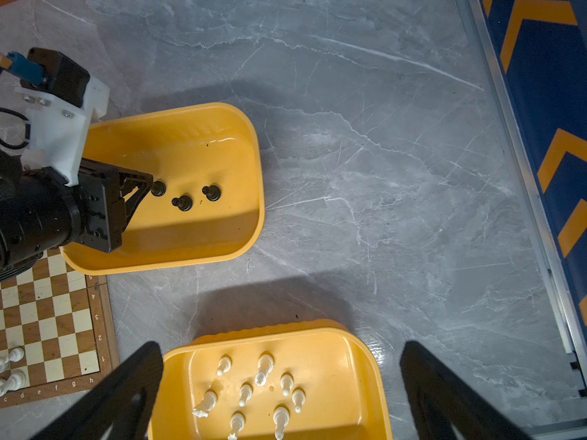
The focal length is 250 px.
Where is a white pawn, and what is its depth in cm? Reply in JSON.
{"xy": [265, 365], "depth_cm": 29.8}
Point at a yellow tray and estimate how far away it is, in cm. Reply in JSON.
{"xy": [329, 361], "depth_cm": 30.3}
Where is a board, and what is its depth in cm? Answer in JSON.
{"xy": [45, 312], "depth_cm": 33.3}
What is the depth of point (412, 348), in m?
0.088
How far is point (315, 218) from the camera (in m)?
0.320
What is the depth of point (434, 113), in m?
0.314
